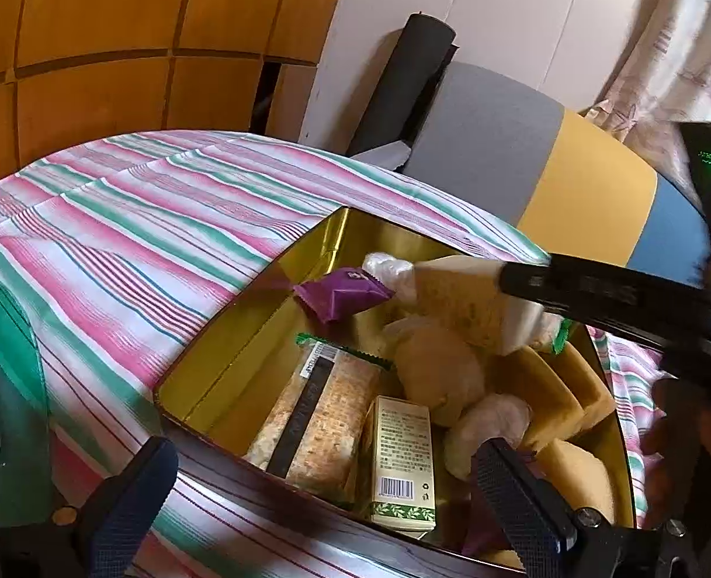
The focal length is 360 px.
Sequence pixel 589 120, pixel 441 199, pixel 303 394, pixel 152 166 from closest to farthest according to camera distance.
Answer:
1. pixel 303 394
2. pixel 152 166
3. pixel 441 199
4. pixel 589 120

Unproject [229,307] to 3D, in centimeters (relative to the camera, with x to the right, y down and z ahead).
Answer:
(-6.6, 0.9, 18.1)

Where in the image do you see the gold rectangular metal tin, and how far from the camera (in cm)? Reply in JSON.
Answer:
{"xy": [217, 352], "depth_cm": 18.4}

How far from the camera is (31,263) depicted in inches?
8.27

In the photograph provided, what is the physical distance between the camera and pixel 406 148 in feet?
3.293

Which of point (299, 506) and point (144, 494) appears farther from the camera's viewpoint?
point (299, 506)

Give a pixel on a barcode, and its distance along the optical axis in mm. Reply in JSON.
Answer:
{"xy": [397, 488], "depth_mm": 137}

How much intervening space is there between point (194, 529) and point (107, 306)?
6.68 inches

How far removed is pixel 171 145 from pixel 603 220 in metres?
1.104

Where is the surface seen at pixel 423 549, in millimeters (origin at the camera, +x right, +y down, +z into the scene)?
(28, 95, 106)

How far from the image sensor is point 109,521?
0.171ft

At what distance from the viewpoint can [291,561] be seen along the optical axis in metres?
0.126

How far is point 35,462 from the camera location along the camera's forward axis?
11.9 cm

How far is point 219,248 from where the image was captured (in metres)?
0.309

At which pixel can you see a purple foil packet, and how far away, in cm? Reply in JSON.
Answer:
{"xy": [340, 293], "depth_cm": 25.8}

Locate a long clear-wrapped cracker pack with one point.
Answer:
(322, 422)

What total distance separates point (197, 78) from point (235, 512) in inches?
36.05

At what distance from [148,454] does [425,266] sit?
0.716 feet

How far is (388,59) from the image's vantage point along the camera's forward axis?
1.144 meters

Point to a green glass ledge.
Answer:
[13, 334]

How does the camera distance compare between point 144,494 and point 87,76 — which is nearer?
point 144,494

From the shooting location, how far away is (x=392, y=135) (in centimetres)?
108.8
